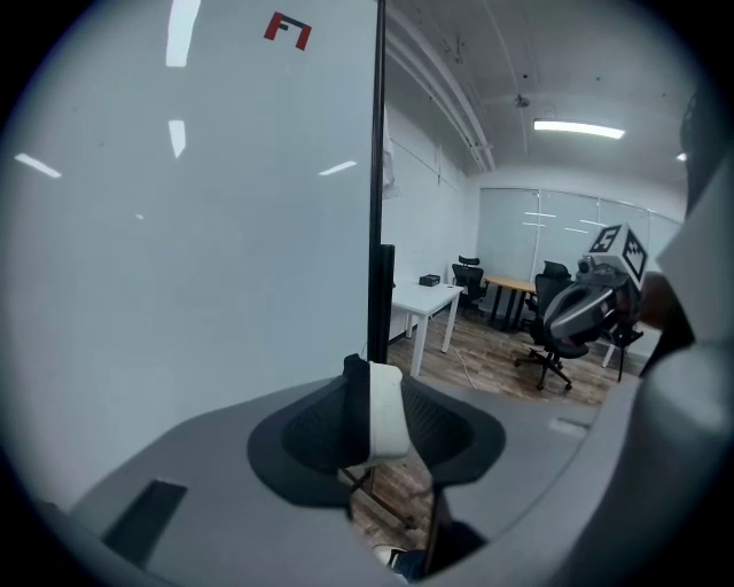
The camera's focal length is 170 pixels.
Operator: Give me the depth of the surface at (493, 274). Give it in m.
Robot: 2.98
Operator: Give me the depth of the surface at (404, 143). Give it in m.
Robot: 1.49
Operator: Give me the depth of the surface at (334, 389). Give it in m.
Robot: 0.08
